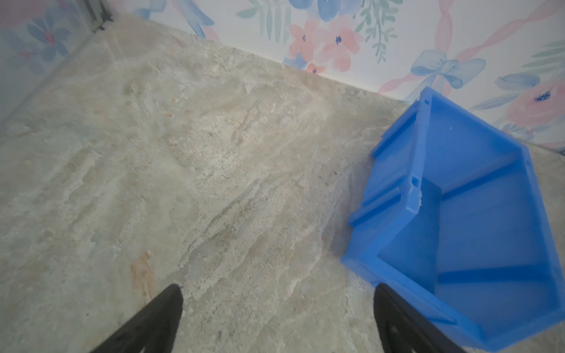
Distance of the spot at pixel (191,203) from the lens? Looks like 24 centimeters.
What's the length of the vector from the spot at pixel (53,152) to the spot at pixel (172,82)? Somewhere around 17 centimeters.
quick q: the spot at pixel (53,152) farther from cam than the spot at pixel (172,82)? No
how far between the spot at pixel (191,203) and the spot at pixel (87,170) I get 12 centimeters.
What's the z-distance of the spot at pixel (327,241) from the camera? The depth is 26 centimeters.
